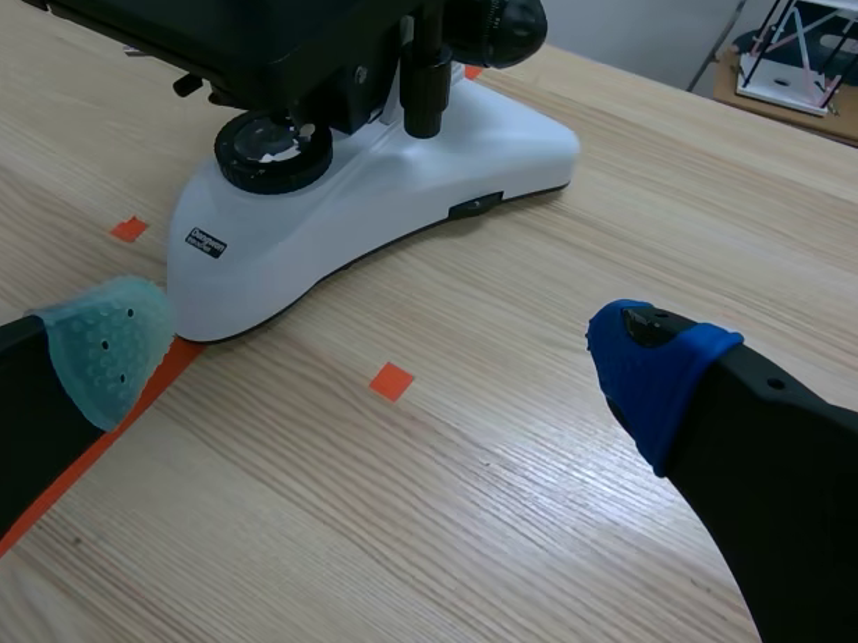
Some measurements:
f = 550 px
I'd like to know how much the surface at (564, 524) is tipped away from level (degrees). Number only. 0
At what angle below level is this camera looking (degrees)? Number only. 56
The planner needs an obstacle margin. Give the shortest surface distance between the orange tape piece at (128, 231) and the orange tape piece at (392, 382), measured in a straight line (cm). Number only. 19.4
